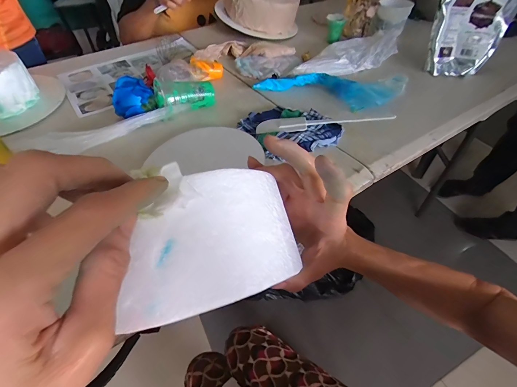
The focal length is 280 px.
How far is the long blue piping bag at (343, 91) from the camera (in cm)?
56.7
